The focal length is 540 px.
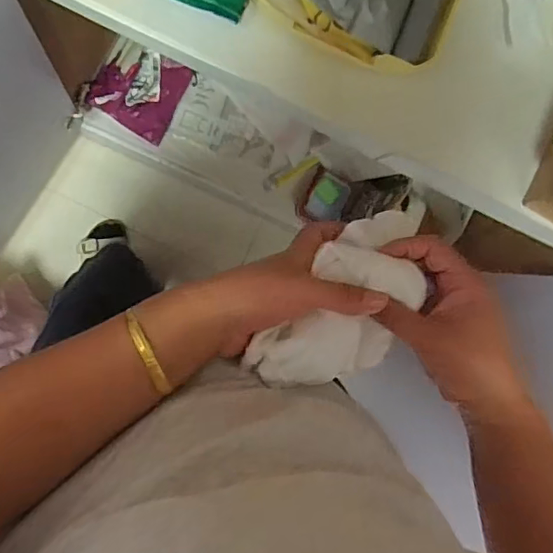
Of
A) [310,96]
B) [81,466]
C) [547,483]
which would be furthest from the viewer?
[310,96]

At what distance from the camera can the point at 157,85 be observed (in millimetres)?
1050

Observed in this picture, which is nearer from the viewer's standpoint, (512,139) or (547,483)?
(547,483)

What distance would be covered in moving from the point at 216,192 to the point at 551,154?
0.705 metres

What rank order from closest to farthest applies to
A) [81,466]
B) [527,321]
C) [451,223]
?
[81,466] < [527,321] < [451,223]

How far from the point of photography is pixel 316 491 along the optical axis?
247mm

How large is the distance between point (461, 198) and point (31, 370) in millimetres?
498

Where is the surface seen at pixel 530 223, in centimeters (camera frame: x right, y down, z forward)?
(27.0, -5.9, 61.1)

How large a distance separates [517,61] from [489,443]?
1.312 ft

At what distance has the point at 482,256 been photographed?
1.024 metres

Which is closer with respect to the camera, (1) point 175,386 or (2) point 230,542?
(2) point 230,542

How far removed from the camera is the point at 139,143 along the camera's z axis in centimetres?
108.7

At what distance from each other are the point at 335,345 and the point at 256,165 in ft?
2.761

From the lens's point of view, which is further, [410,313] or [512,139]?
[512,139]

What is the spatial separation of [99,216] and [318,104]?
785mm

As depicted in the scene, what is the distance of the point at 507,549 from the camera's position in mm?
387

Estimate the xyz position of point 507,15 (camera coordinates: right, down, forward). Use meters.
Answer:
(0.240, -0.274, 0.572)

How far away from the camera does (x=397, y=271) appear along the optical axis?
0.382m

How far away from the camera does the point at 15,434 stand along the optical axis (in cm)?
28.1

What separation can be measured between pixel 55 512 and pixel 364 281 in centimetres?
23.1

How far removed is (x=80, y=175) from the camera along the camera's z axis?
3.883 feet

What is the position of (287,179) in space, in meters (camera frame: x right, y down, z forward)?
(0.020, -0.208, 1.136)

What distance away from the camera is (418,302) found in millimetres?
392
